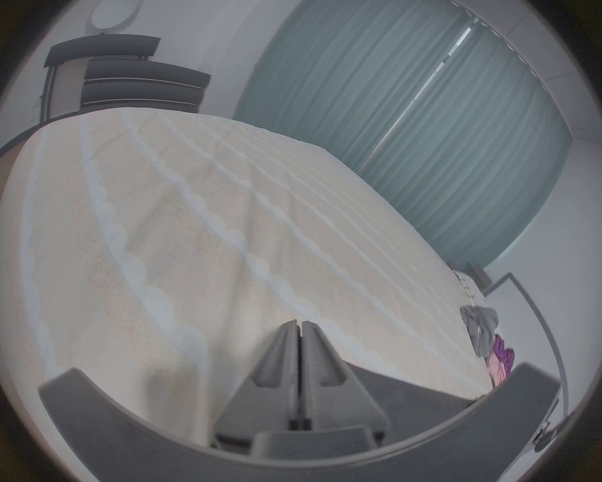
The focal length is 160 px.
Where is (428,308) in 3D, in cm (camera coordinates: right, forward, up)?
(26.9, 27.3, -14.1)

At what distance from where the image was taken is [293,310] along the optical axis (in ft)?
0.406

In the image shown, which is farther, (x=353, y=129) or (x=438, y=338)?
(x=353, y=129)

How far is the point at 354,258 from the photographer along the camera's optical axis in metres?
0.231

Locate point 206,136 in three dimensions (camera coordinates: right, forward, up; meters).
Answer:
(-0.176, 0.246, 0.196)

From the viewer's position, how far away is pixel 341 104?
3.990ft

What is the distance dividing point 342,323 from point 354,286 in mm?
59

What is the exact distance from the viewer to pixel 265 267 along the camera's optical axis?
13.6cm

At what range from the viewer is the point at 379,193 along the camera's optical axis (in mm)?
1377

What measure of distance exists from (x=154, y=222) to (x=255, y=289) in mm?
96

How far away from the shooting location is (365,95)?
3.589 ft

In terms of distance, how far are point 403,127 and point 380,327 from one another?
161.6 cm

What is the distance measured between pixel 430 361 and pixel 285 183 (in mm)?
367

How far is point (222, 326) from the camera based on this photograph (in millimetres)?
87

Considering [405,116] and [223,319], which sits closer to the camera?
[223,319]

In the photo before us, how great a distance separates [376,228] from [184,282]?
1.374ft

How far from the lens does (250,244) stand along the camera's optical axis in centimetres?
14.2

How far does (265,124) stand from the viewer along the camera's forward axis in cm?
164.3

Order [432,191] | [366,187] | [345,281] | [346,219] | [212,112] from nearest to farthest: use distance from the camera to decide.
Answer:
[345,281]
[346,219]
[366,187]
[432,191]
[212,112]

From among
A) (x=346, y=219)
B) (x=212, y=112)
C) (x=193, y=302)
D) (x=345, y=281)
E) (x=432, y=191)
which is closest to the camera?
(x=193, y=302)

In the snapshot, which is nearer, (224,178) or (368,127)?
(224,178)

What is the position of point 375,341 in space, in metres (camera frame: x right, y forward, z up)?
(0.077, 0.144, -0.104)

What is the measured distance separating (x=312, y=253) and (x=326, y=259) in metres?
0.020
